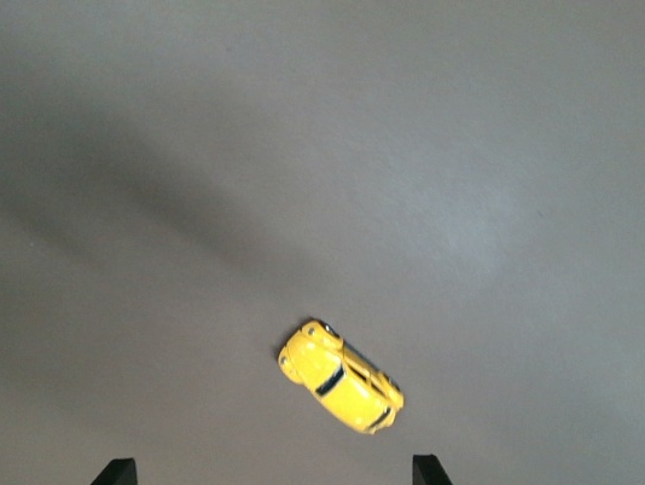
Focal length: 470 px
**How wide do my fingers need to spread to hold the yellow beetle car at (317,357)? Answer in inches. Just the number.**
1.9

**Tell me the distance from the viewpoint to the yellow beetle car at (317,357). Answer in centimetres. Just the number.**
33.8

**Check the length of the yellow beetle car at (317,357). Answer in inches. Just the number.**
4.0

